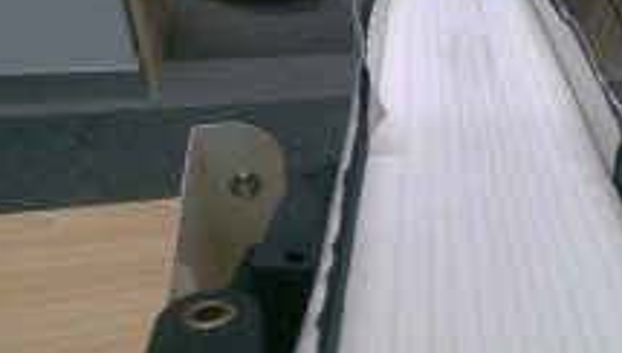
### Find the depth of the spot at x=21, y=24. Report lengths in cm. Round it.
around 141 cm

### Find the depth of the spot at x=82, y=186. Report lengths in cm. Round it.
around 131 cm

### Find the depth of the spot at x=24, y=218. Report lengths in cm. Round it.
around 39 cm

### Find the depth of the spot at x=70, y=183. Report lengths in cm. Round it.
around 131 cm

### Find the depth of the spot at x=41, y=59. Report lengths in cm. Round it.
around 147 cm

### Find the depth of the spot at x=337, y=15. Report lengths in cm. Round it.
around 183 cm

